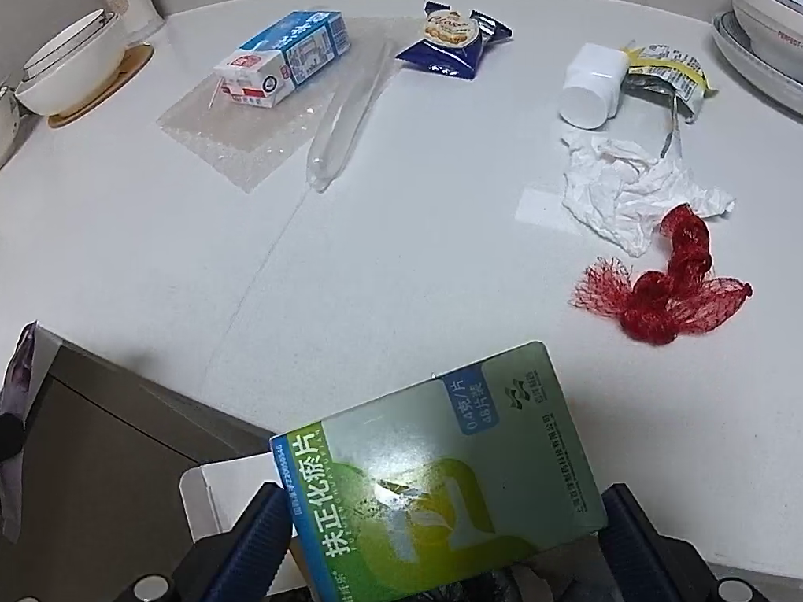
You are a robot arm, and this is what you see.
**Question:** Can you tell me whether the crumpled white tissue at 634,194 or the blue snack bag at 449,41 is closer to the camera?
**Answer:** The crumpled white tissue.

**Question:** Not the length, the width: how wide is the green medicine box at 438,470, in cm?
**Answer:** 4.8 cm.

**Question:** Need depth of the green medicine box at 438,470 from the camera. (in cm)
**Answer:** 11.2 cm.

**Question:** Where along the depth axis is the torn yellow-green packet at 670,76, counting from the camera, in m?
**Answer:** 0.290 m.

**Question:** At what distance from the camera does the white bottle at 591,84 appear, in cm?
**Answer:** 27.5 cm.

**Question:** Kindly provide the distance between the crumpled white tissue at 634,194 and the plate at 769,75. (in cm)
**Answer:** 21.7 cm.

